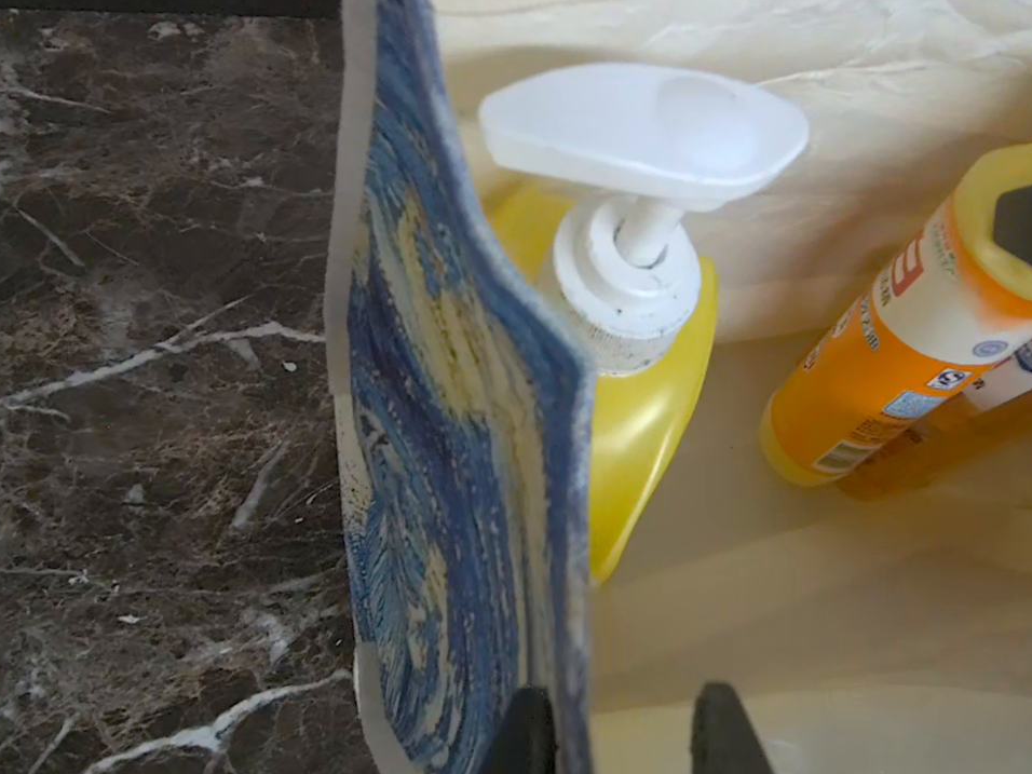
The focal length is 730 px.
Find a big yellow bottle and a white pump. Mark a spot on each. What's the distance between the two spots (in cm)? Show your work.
Big yellow bottle: pixel (956, 301), depth ≈ 23.9 cm
White pump: pixel (682, 139), depth ≈ 11.9 cm
Gap across the image ≈ 10.3 cm
Depth gap = 23.9 - 11.9 = 12.0 cm
Straight-line distance = √(gap across the image² + depth gap²) = √(10.3² + 12.0²) = 15.8 cm
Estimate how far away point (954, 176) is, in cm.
28.9
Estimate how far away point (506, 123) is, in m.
0.11
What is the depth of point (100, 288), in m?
0.36
